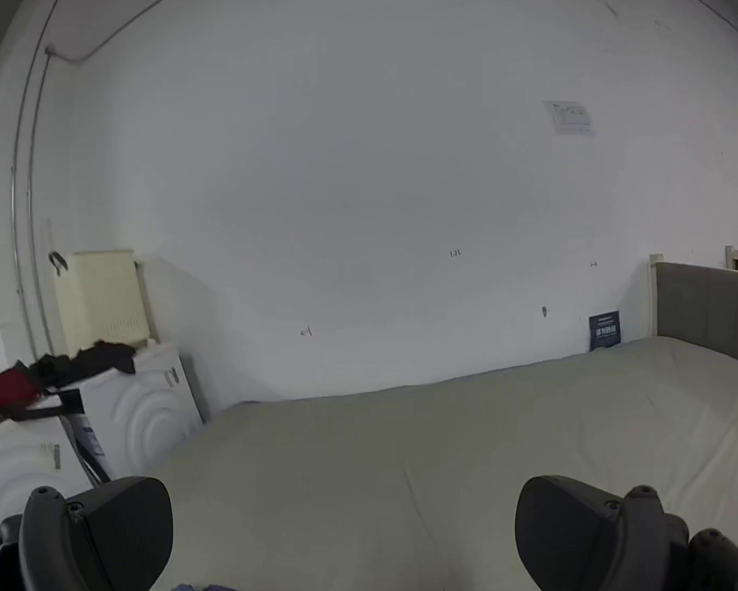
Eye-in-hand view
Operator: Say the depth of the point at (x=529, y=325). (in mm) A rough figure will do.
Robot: 1133 millimeters
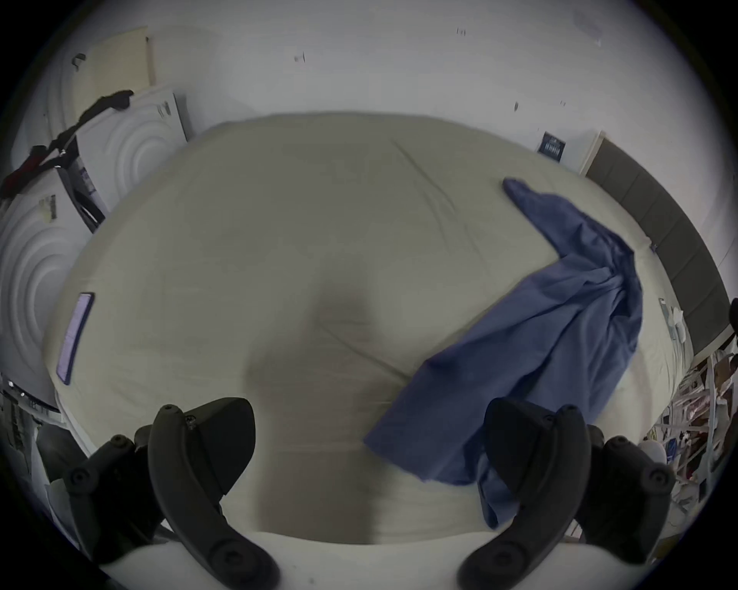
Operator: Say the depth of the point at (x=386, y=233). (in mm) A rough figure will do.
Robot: 188 millimeters
